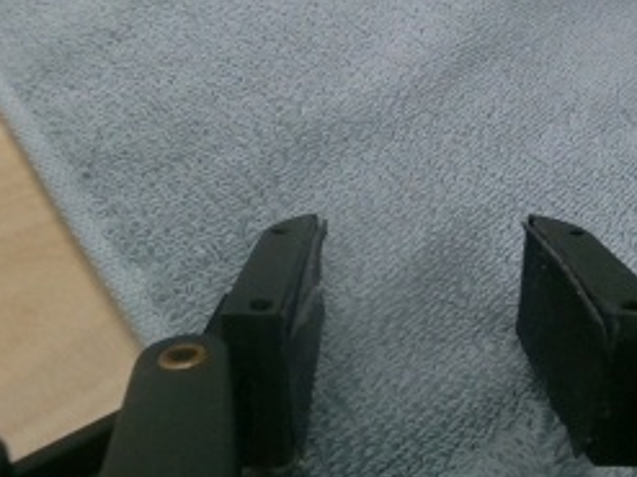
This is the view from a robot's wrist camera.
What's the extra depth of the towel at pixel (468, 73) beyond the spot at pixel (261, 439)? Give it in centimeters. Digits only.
8.3
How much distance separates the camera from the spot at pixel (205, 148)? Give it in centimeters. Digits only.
12.4
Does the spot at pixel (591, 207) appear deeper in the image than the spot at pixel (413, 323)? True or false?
True
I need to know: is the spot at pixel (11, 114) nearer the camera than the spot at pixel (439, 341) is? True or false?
False
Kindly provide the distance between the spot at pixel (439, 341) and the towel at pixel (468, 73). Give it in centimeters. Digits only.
9.4
